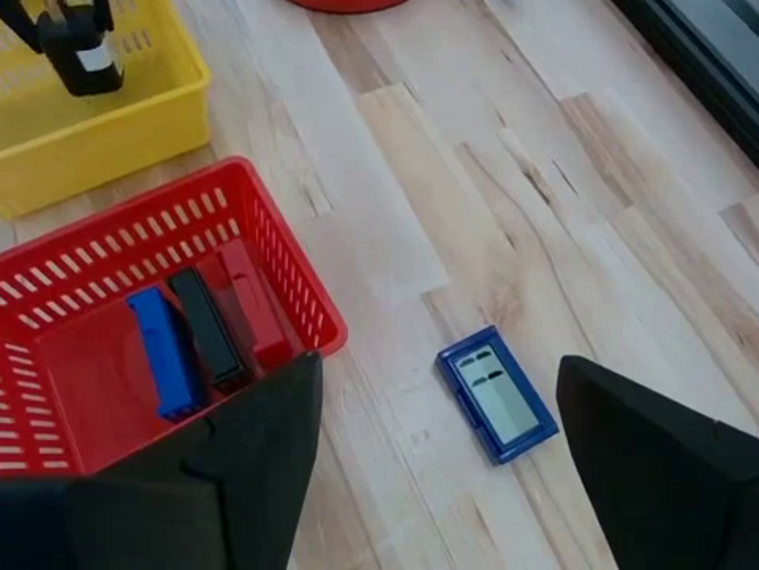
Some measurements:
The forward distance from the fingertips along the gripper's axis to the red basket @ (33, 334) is 14.1 cm.
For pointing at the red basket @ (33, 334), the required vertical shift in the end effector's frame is down.
